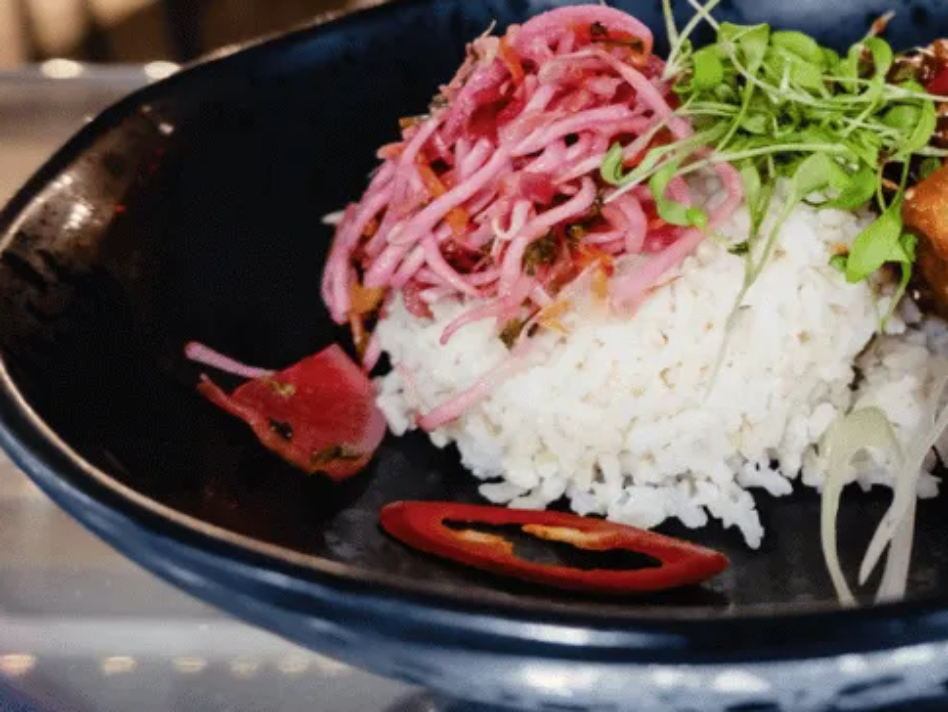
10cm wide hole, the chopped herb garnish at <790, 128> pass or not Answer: yes
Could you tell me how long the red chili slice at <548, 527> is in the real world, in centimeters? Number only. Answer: 5.5
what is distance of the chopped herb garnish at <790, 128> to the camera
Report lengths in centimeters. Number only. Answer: 30.9
